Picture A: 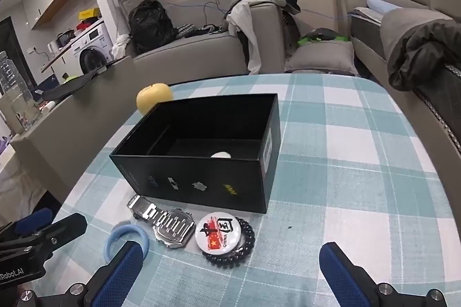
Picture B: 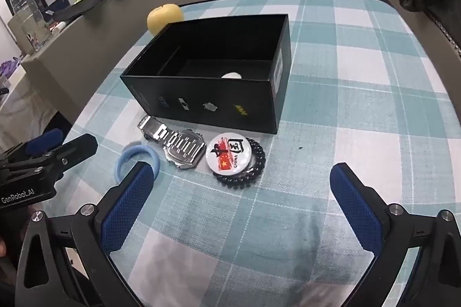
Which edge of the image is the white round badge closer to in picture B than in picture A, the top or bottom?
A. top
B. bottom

A

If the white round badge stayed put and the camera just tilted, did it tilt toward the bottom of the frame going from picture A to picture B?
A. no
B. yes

B

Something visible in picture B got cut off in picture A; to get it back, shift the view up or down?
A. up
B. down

B

